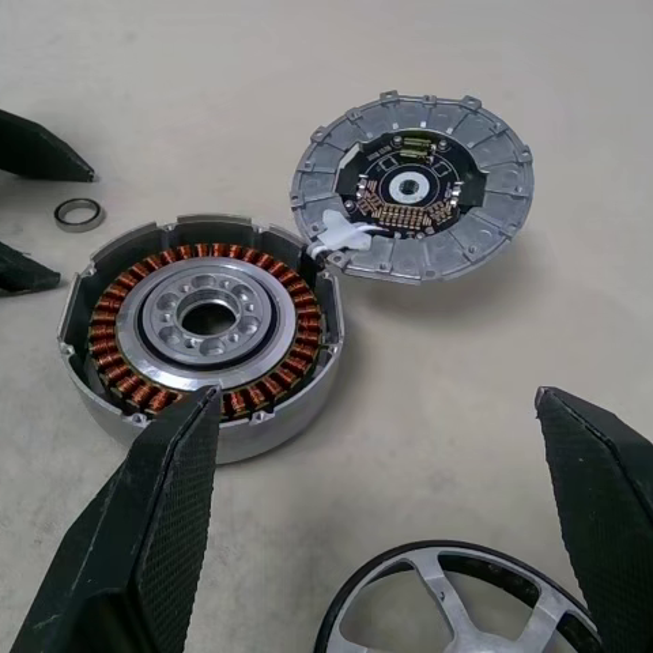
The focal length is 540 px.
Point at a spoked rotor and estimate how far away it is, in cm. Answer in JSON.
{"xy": [457, 606], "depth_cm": 13.4}
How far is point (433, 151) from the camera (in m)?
0.21
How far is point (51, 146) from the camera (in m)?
0.23
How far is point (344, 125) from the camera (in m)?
0.22
